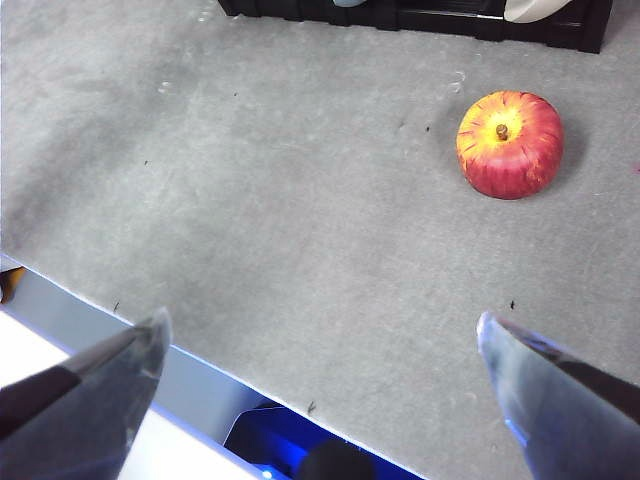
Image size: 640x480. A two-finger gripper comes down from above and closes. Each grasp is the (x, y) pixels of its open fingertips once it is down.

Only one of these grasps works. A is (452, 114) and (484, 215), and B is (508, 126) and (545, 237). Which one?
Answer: A

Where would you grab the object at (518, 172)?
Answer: [[443, 155], [579, 150]]

